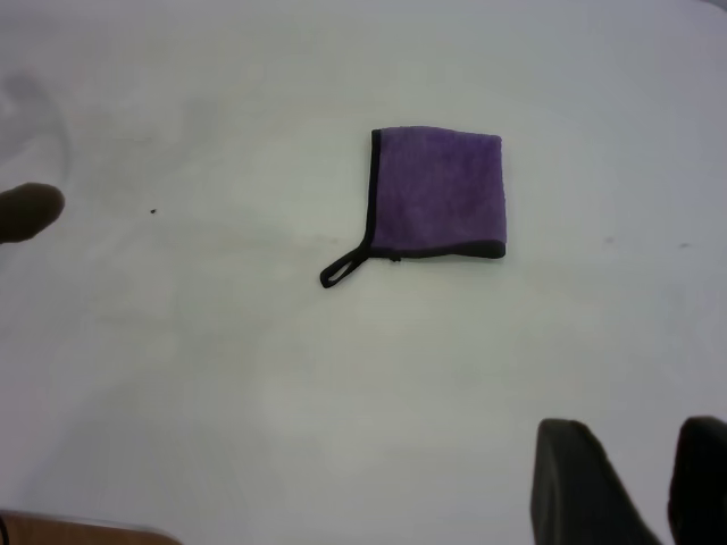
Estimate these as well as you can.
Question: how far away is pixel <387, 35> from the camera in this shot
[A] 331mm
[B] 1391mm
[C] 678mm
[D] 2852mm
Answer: [C] 678mm

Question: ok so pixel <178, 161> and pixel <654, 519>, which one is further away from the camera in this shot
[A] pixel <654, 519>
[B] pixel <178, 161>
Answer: [B] pixel <178, 161>

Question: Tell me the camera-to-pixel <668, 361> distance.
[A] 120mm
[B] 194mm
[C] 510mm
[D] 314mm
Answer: [C] 510mm

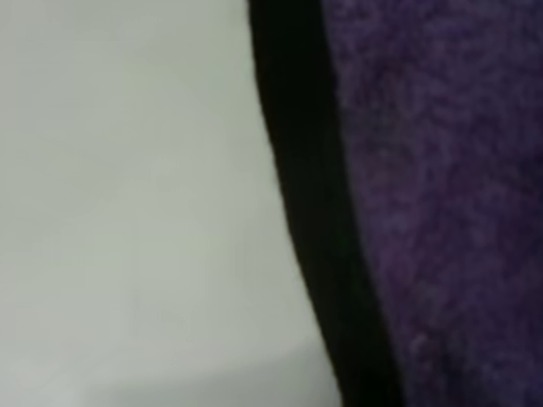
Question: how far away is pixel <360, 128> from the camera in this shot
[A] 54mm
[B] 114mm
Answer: [B] 114mm

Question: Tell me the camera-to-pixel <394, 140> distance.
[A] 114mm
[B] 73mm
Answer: [A] 114mm

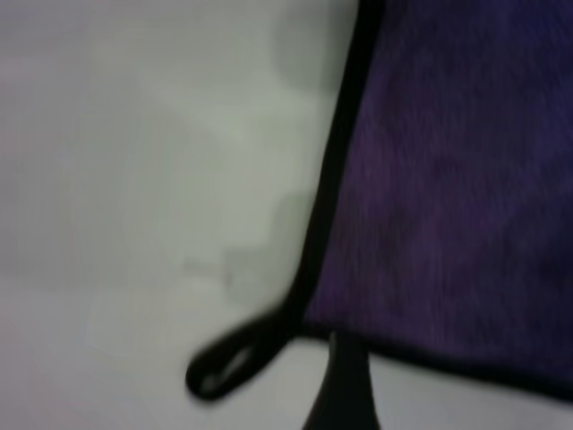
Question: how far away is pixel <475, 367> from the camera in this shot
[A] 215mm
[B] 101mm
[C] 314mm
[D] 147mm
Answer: [A] 215mm

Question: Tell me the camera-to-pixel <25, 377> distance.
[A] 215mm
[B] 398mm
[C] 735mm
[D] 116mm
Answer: [A] 215mm

